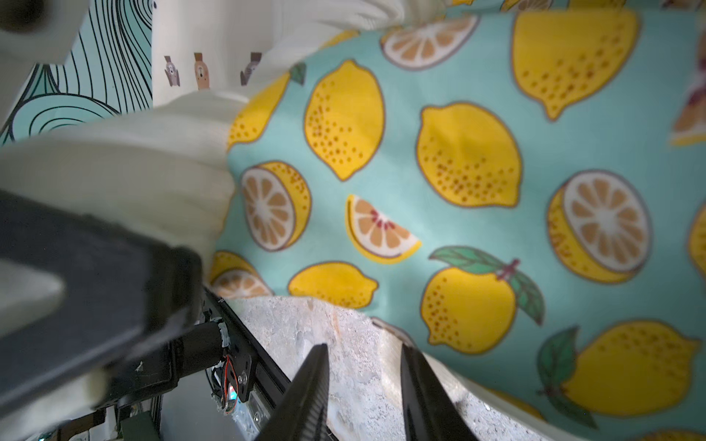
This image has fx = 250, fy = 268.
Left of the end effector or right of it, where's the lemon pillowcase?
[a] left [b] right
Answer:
b
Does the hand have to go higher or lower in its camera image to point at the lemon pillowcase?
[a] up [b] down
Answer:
a
